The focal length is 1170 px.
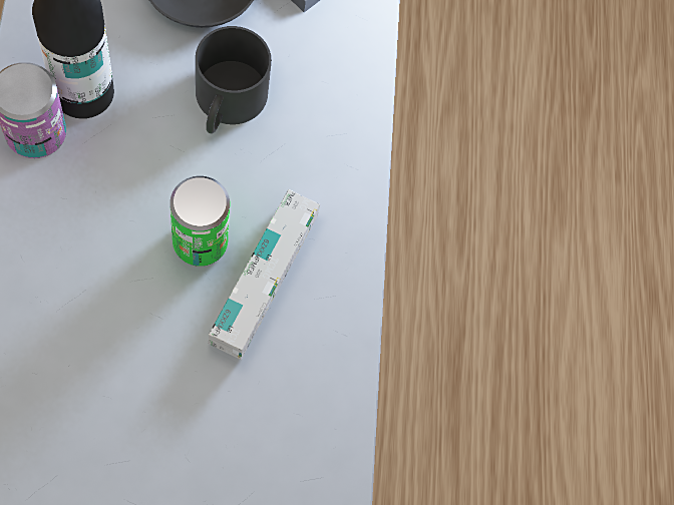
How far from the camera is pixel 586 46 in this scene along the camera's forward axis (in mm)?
2675

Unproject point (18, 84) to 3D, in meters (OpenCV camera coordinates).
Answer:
(-0.362, -0.191, 1.331)

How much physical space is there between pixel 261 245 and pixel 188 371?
16.8cm

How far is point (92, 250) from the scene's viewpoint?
138.6 centimetres

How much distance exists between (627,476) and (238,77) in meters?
1.284

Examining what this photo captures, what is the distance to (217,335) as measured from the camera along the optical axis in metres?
1.324

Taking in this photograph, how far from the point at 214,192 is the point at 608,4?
1.697 m

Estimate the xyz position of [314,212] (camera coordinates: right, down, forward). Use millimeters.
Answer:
(-27, -47, 1390)

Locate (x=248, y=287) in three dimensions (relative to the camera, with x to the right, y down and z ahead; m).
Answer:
(-0.102, 0.040, 1.348)

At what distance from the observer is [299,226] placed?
138.1 centimetres

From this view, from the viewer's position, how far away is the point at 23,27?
1481mm

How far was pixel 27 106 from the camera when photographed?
4.338 feet

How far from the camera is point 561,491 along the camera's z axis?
7.555ft

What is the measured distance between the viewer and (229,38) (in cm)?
143.9

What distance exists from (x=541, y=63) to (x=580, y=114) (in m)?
0.149

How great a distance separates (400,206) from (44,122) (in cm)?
123.3

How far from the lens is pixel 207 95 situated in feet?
4.648

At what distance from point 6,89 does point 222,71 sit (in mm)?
282
